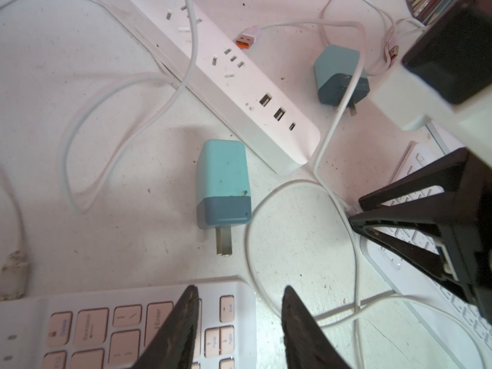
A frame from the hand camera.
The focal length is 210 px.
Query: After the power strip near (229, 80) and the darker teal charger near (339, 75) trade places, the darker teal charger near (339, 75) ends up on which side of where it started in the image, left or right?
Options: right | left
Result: left
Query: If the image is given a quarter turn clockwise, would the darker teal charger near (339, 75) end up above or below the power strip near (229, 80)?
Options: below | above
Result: below
